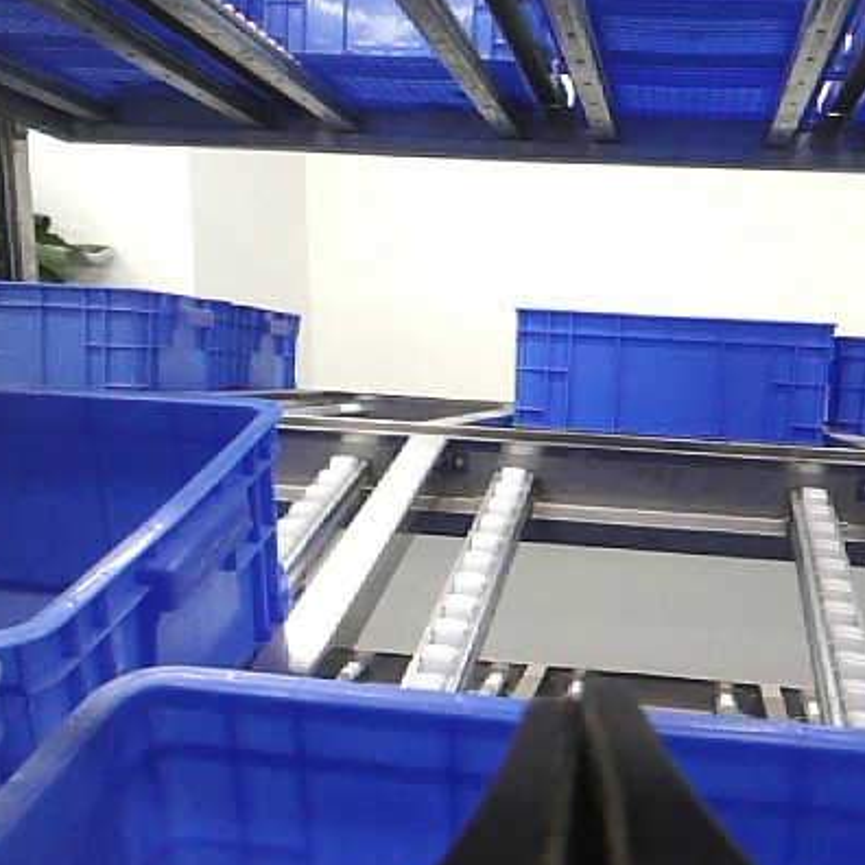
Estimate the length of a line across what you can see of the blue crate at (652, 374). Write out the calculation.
Physical span: about 42.5 cm
Edge pixels: (518, 369), (826, 384)
Span in the image = sqrt((826 - 518)^2 + (384 - 369)^2) = 308 px
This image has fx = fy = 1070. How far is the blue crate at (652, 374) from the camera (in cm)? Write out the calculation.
Distance from the camera = focal length * physical span / span in the image = 1070 * 42.5 / 308 = 147.6 cm
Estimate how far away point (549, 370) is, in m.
1.50
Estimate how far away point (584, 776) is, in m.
0.10
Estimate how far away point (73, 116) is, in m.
2.05
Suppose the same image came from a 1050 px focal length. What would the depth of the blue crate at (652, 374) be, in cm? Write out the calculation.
Distance from the camera = focal length * physical span / span in the image = 1050 * 42.5 / 308 = 144.9 cm
